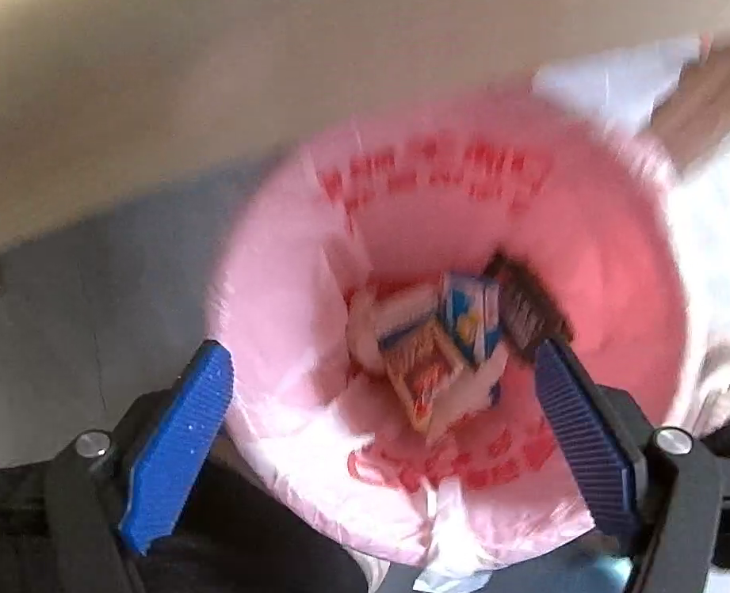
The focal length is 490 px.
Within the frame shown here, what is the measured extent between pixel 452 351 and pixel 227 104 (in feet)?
1.09

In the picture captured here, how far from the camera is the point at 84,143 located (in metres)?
0.09

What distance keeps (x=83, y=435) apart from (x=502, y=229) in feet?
1.14

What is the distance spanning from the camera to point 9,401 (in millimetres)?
554

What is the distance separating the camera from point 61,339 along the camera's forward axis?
21.72 inches

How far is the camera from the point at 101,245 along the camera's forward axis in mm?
559

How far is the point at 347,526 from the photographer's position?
0.22 metres

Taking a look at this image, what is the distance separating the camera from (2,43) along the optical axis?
2.42 inches

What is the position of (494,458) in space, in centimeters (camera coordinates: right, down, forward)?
(8.9, 11.7, 32.5)

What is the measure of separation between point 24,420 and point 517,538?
64.4cm

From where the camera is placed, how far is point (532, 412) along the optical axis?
362 mm

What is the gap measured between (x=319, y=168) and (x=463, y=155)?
0.328 feet

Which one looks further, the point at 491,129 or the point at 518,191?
the point at 518,191

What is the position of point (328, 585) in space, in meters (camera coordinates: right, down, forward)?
(-0.030, 0.224, 0.328)

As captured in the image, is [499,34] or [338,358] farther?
[338,358]

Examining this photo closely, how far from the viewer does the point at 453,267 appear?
17.55 inches

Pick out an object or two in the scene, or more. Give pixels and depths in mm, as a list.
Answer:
- pink-lined bin (451, 346): 405 mm
